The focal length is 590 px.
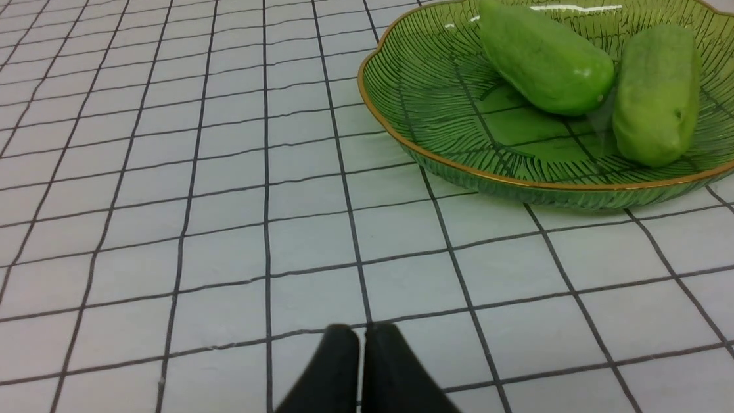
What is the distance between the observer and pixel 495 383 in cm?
24.4

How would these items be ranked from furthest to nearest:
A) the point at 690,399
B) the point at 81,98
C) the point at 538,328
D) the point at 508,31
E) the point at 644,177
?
the point at 81,98 > the point at 508,31 > the point at 644,177 > the point at 538,328 > the point at 690,399

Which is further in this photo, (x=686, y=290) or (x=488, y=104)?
(x=488, y=104)

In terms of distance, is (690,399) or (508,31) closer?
(690,399)

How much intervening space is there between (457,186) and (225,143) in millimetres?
160

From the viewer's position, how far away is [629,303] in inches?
10.74

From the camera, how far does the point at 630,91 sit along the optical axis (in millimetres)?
321

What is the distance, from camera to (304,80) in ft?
1.493

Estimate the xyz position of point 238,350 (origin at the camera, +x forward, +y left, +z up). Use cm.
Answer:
(26.7, 5.9, -6.6)

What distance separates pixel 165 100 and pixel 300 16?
6.40 inches

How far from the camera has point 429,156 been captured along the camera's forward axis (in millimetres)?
305

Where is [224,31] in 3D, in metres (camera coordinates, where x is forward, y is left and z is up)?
(0.534, 0.128, 0.157)

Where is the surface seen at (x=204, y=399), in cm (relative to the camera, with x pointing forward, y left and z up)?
(24.9, 6.9, -8.2)

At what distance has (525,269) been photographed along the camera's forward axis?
29.2cm

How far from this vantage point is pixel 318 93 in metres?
0.439

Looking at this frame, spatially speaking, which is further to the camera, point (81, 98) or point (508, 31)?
point (81, 98)

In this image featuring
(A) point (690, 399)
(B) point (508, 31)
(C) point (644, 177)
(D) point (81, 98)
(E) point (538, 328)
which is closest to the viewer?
(A) point (690, 399)

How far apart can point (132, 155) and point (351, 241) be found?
17.8 cm

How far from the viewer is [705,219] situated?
30.9 centimetres

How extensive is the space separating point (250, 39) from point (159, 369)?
33.6cm

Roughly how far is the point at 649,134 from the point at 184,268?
0.814 feet

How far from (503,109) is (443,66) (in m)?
0.061

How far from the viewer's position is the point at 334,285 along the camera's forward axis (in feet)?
0.961
